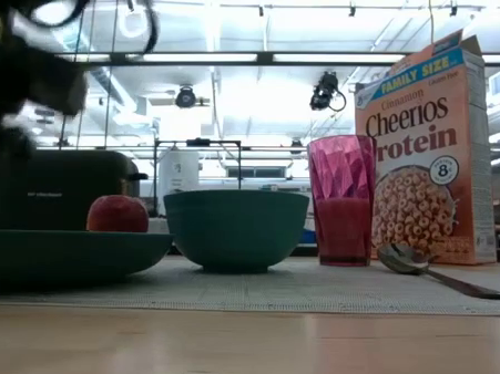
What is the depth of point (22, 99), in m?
0.292
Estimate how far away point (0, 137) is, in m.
0.278
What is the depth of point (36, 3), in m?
0.275
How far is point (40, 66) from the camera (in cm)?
26.3
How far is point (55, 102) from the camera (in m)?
0.284
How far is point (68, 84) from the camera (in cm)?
27.0
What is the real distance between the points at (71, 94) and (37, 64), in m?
0.030
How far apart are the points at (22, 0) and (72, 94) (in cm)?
7.5
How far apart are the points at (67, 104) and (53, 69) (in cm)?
2.7
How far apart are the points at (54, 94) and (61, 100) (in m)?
0.007
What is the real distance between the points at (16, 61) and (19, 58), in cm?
0.4
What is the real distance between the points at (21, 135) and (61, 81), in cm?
9.1
